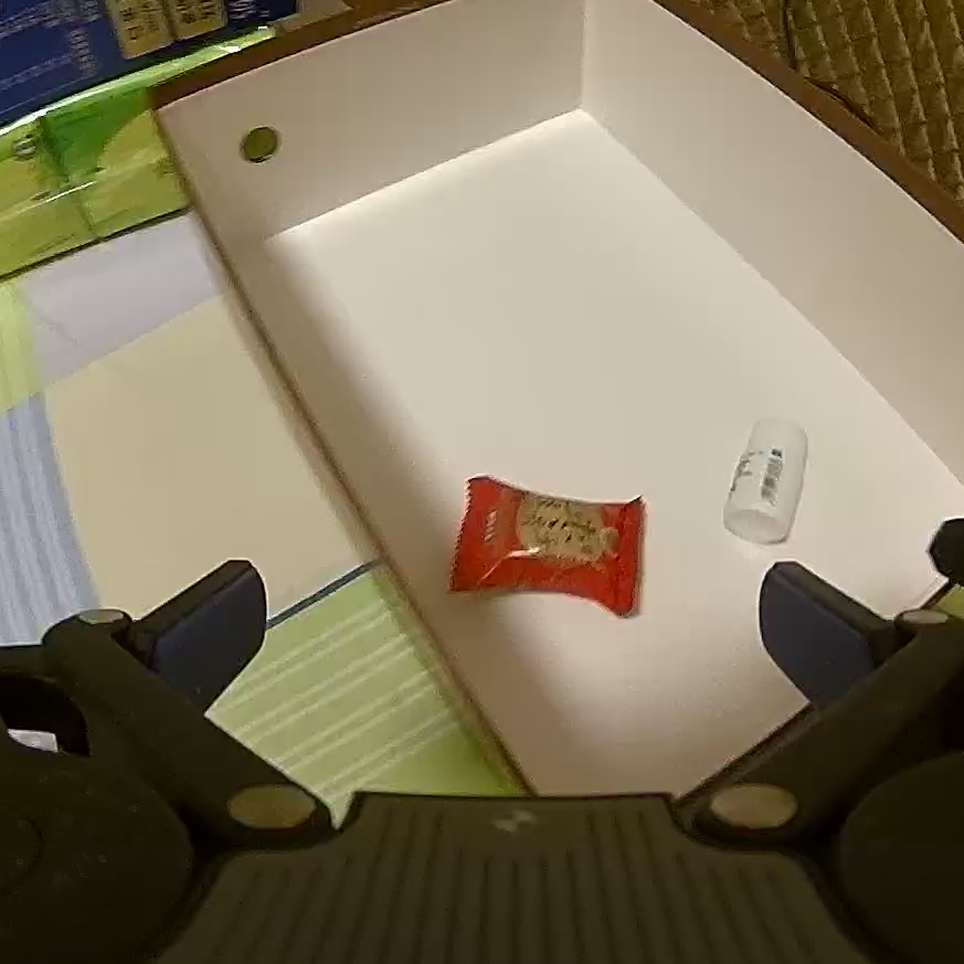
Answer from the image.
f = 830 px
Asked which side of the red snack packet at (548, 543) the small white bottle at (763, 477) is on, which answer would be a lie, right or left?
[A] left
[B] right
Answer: A
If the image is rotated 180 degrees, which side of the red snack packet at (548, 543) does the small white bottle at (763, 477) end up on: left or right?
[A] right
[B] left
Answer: B
